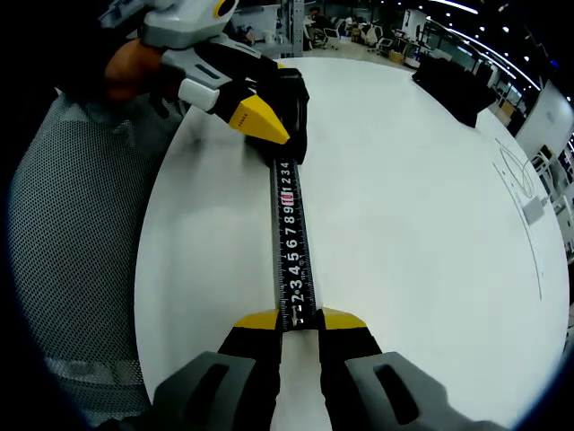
which farther the spot at (164,329) vs the spot at (414,221) = the spot at (414,221)
front-most of the spot at (211,141), the spot at (135,224) = the spot at (135,224)
line length the spot at (211,141) to the spot at (158,338) = 22.7cm
the spot at (158,338) depth estimate = 10.8cm
spatial distance the spot at (334,243) to the spot at (135,224) = 22.2cm
sensor-to-spot at (334,243) distance = 14.6cm
